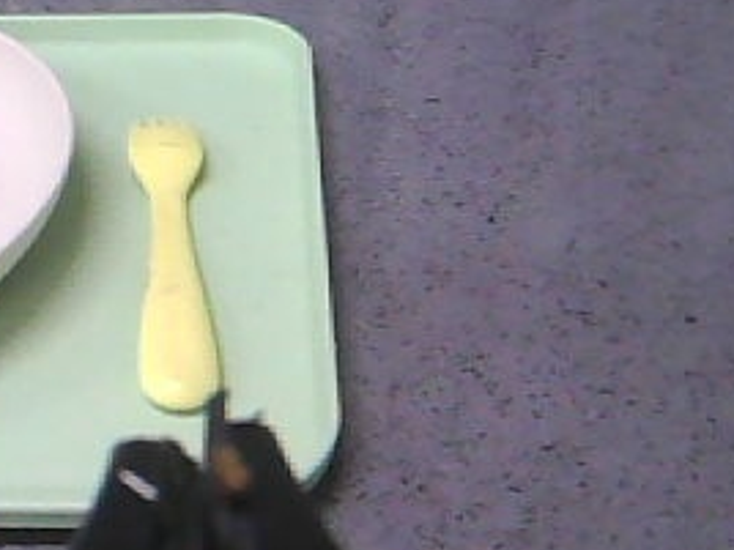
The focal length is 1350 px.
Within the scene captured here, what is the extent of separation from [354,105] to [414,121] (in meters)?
0.025

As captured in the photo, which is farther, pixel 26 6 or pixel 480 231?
pixel 26 6

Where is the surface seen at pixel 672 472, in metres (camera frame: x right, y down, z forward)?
(0.075, 0.049, 0.361)

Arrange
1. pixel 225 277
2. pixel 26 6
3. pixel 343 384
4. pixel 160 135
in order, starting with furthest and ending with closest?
pixel 26 6 > pixel 160 135 > pixel 225 277 > pixel 343 384

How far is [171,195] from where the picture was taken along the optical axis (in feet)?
1.450

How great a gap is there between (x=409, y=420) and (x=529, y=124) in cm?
16.4

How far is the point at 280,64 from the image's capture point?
1.713 feet

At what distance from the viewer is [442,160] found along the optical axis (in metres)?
0.476

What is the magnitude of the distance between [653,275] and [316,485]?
13.7 cm

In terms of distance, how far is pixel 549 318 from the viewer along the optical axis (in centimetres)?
40.8

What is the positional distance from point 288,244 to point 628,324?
0.103 meters

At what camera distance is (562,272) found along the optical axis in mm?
426

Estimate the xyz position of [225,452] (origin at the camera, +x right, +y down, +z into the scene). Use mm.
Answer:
(-11, 14, 108)

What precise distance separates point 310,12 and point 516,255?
0.185 meters

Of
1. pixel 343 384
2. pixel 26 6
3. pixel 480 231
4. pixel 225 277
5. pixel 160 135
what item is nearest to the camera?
pixel 343 384

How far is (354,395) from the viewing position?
377 millimetres

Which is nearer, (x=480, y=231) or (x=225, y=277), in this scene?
(x=225, y=277)

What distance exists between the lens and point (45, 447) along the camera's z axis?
35.1 centimetres

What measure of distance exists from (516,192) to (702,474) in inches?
5.16

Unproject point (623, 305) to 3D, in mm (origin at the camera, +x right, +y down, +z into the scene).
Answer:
(74, 8, 415)

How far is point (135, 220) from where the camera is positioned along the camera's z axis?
17.13 inches

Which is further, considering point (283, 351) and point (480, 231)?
point (480, 231)

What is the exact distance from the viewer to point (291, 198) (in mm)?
449
